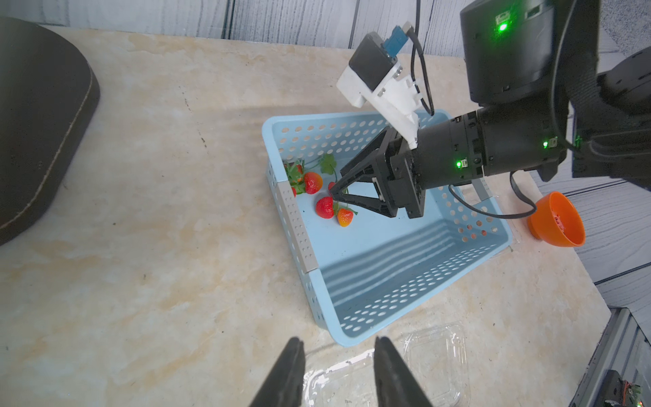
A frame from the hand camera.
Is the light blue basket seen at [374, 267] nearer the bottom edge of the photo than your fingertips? No.
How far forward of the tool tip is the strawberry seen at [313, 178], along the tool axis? Around 207 mm forward.
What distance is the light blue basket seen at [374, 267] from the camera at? About 300 mm from the camera.
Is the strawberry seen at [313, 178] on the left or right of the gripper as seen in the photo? For the strawberry seen at [313, 178], it's left.
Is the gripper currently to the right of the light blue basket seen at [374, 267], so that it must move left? No.
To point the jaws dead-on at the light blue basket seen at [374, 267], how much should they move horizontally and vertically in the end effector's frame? It's 58 mm right and 111 mm down in the gripper's frame.
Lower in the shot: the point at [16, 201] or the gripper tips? The gripper tips are lower in the shot.
